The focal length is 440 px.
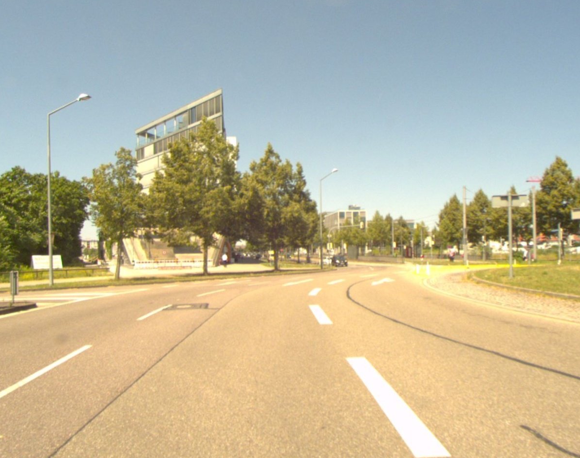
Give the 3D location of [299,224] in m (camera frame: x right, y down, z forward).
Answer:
(0.79, -0.46, 43.63)

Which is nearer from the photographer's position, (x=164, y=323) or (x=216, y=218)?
(x=164, y=323)

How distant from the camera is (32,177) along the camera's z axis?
76607 millimetres

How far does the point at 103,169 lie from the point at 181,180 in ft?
21.6

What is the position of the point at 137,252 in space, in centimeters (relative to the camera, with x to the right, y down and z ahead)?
(-2159, 333, 6124)

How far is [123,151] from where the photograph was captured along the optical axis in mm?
29304

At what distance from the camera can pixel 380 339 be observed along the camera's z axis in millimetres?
8006

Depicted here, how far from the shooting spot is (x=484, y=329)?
872 cm

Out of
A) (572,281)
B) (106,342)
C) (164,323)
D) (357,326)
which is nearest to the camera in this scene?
(106,342)

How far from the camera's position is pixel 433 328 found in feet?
29.4

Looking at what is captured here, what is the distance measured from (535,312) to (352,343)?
512 cm

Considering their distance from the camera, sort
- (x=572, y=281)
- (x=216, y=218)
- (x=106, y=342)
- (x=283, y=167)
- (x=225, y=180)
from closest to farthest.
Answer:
(x=106, y=342) → (x=572, y=281) → (x=216, y=218) → (x=225, y=180) → (x=283, y=167)

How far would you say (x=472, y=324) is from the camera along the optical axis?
9374 millimetres

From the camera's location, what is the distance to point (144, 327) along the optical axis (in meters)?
9.78

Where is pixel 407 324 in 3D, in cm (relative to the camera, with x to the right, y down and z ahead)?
(249, 205, 952)

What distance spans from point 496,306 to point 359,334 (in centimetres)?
504

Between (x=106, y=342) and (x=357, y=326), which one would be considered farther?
(x=357, y=326)

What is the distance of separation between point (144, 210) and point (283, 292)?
16.3 m

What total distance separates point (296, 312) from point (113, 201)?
1938cm

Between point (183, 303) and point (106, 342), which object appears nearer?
point (106, 342)

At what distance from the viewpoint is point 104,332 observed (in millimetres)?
9324

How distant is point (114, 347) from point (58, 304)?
9.31 meters

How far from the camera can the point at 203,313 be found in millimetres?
12046
